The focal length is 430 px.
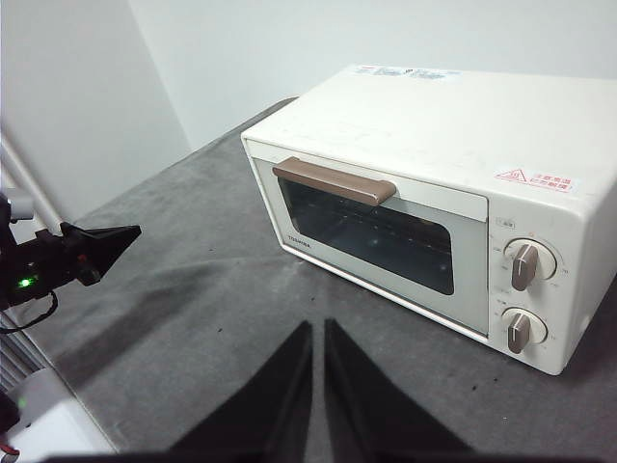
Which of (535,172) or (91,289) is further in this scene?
(91,289)

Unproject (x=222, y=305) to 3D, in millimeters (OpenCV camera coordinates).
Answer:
(-125, 100, 577)

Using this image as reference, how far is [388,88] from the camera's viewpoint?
502mm

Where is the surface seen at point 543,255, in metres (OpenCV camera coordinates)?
(0.161, 0.018, 0.310)

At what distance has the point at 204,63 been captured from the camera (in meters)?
1.294

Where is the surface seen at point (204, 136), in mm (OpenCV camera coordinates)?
(-393, -331, 1537)

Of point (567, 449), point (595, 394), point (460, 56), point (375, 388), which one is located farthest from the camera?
point (460, 56)

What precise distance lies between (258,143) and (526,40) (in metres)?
0.490

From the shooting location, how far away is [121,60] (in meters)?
1.403

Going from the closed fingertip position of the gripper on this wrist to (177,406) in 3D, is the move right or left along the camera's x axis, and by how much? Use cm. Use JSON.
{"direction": "left", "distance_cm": 14.9}

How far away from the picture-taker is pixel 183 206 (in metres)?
0.803

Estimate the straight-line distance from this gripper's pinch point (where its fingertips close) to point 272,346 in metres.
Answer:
0.399

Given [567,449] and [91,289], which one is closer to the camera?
[567,449]

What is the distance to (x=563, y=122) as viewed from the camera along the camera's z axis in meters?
0.360

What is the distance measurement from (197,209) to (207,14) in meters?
0.651

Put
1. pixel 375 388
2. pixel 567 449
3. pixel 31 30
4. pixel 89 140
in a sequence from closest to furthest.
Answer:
pixel 375 388 < pixel 567 449 < pixel 31 30 < pixel 89 140

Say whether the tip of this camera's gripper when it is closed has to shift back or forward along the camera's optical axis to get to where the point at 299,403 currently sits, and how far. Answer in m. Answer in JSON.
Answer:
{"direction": "back", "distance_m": 0.030}

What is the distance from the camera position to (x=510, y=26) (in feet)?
2.278

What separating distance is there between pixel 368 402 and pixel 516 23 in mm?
769

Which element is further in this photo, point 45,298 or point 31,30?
point 31,30

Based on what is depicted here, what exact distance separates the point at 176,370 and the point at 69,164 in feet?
3.710

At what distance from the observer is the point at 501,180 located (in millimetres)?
318

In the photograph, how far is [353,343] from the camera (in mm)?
104

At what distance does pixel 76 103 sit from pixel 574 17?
4.343ft

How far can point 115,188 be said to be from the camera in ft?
4.949

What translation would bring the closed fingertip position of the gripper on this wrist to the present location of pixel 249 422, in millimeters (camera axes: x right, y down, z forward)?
(-12, 3, -50)

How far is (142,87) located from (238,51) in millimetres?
495
